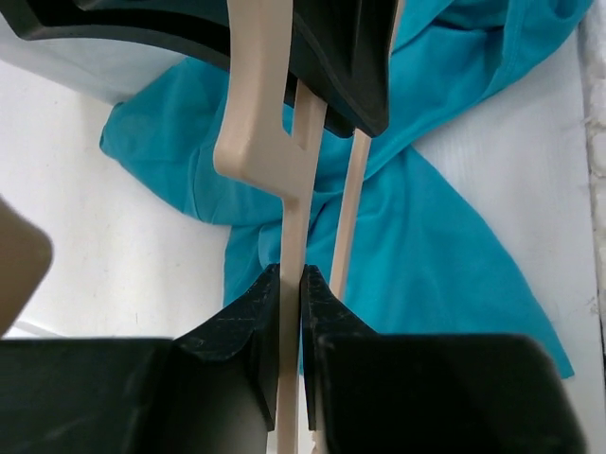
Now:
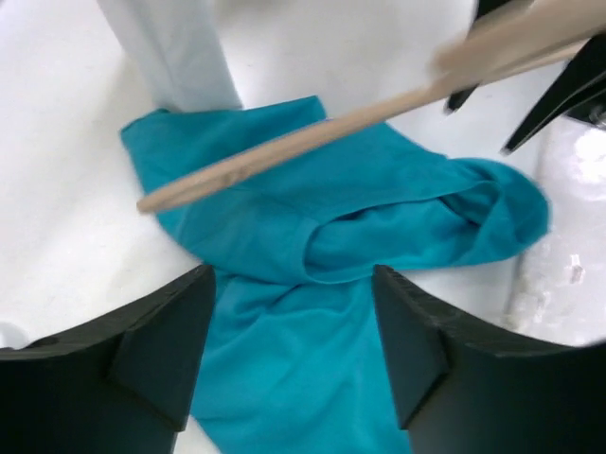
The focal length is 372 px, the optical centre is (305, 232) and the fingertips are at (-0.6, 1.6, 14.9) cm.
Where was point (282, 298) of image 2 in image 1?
[315, 225]
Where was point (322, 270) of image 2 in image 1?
[338, 179]
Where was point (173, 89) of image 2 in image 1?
[102, 79]
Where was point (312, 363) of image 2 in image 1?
[373, 274]
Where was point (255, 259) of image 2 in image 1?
[266, 201]
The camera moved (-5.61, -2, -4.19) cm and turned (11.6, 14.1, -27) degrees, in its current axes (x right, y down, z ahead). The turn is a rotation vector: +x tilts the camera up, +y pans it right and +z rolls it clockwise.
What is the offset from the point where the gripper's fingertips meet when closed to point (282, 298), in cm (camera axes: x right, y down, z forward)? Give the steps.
Same point in image 1: (315, 225)
Lens distortion: small
With the camera's turn undone = (315, 225) rotated by (-11.6, -14.1, 27) degrees = (209, 283)
Shift in x = 209 - 282 = -73 px
Pixels from centre = 209 - 305 = -96 px
Depth = (focal length × move right - pixels from centre × move ahead) / shift = (372 × (-5.61) - (-96) × (-4.19)) / (-73) = (-2086.92 - 402.24) / (-73) = -2489.16 / (-73) = 34.1 cm
Right of the camera = (x - centre x) × depth / focal length = (282 - 305) × 34.1 / 372 = -2.1 cm
Down from the camera = (y - centre y) × depth / focal length = (298 - 232) × 34.1 / 372 = 6.0 cm
Offset = (right, down, depth) - fingertips = (-2.1, 6.0, 34.1) - (-0.6, 1.6, 14.9) = (-1.5, 4.4, 19.2) cm
Between the fingers? no
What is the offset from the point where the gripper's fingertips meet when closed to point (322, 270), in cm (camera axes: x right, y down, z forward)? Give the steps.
Same point in image 1: (338, 179)
Lens distortion: small
With the camera's turn undone = (338, 179) rotated by (-11.6, -14.1, 27) degrees = (252, 252)
Shift in x = 252 - 322 = -70 px
Pixels from centre = 252 - 305 = -53 px
Depth = (focal length × move right - pixels from centre × move ahead) / shift = (372 × (-5.61) - (-53) × (-4.19)) / (-70) = (-2086.92 - 222.07) / (-70) = -2308.99 / (-70) = 33.0 cm
Right of the camera = (x - centre x) × depth / focal length = (322 - 305) × 33.0 / 372 = 1.5 cm
Down from the camera = (y - centre y) × depth / focal length = (270 - 232) × 33.0 / 372 = 3.4 cm
Offset = (right, down, depth) - fingertips = (1.5, 3.4, 33.0) - (-0.6, 1.6, 14.9) = (2.1, 1.8, 18.1) cm
Between the fingers? no
